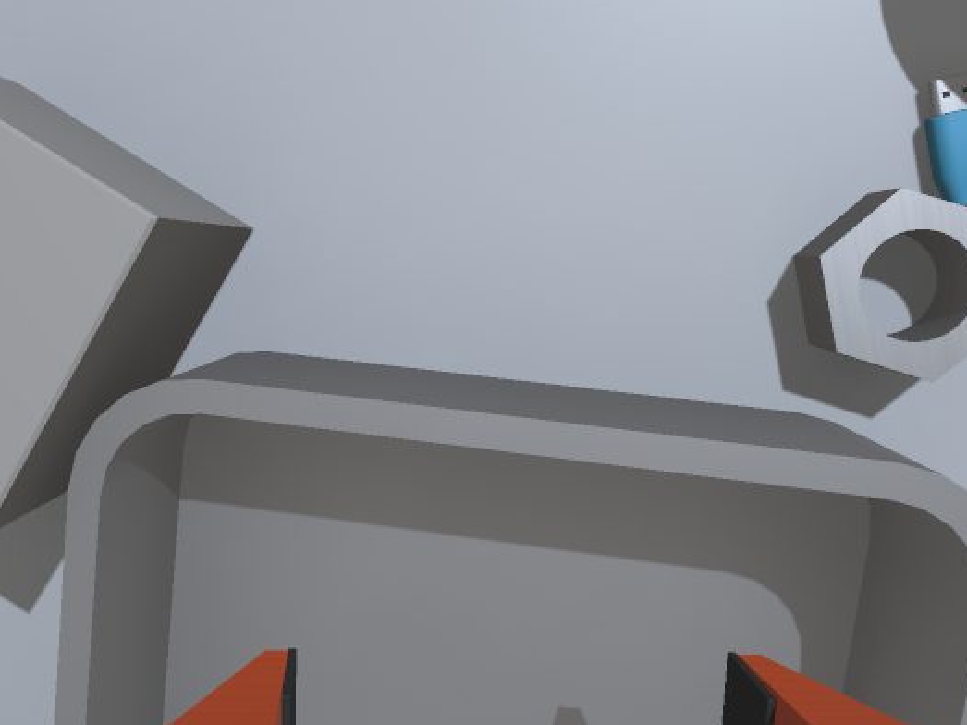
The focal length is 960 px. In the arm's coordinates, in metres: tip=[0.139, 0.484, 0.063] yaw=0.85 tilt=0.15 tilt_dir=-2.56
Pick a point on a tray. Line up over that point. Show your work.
Tray: at (509, 585)
Going straight down, the gripper lands at: (505, 556)
Error right in the picture ≈ 0.002 m
Error up in the picture ≈ -0.006 m
Picture right, in the arm's axes = (cos(yaw), sin(yaw)) = (cos(0.85), sin(0.85)) = (0.660, 0.751)
Picture up, in the arm's axes = (-sin(yaw), cos(yaw)) = (-0.751, 0.660)
Move = error right × picture right + error up × picture up = 0.002 × (0.660, 0.751) + (-0.006) × (-0.751, 0.660) = (0.006, -0.002) m
Target = tip + move = (0.139, 0.484) + (0.006, -0.002) = (0.145, 0.482) m
Length of the move = √(0.006² + (-0.002)²) = 0.006 m
Lined up before moving (within 0.02 m)? 0.006 < 0.02, so yes
